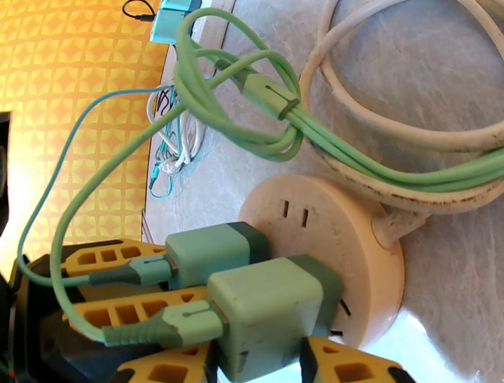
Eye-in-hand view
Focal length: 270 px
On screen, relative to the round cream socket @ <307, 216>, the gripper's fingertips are lower.
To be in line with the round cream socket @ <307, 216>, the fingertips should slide 1.8cm to the right.
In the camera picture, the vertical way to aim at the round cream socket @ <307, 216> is up.
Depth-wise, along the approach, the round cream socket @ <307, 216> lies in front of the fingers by 4.1cm.
